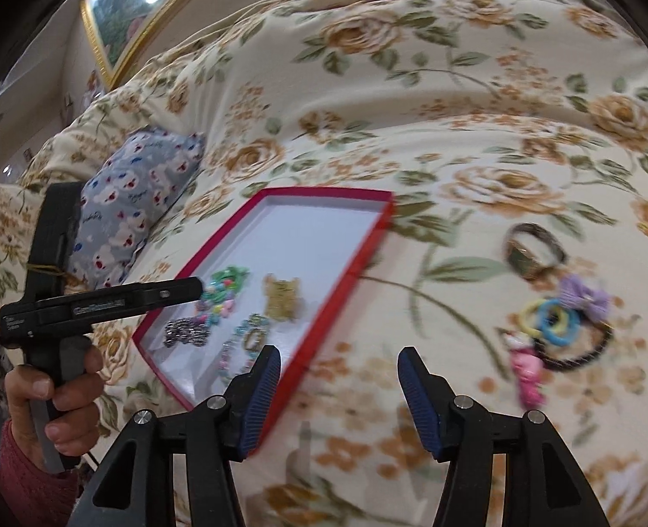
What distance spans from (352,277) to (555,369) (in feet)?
0.600

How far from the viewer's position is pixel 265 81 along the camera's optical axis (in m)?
0.518

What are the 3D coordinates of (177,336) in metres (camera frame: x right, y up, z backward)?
(-0.170, -0.080, -0.264)

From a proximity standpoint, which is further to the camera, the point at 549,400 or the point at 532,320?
the point at 532,320

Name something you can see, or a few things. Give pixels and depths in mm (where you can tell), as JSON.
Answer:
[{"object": "watch", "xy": [533, 249]}, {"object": "red-rimmed white tray", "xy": [352, 262], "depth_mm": 228}, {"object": "grey bear-print pillow", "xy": [129, 228], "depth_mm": 548}]

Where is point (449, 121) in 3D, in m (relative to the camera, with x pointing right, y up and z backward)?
(0.235, 0.278, -0.415)

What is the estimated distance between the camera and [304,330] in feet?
0.730

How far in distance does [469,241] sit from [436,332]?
0.355ft

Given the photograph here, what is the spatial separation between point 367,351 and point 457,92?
498 millimetres

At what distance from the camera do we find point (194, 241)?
463 mm

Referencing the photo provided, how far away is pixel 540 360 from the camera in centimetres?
11.8

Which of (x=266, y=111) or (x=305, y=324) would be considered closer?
(x=305, y=324)

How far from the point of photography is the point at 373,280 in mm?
238

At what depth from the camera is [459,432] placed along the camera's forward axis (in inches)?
2.36

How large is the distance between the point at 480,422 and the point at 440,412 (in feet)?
0.046

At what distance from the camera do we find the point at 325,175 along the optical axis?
1.477ft

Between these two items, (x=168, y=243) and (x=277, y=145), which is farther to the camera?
(x=277, y=145)

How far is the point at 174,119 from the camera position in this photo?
2.340ft
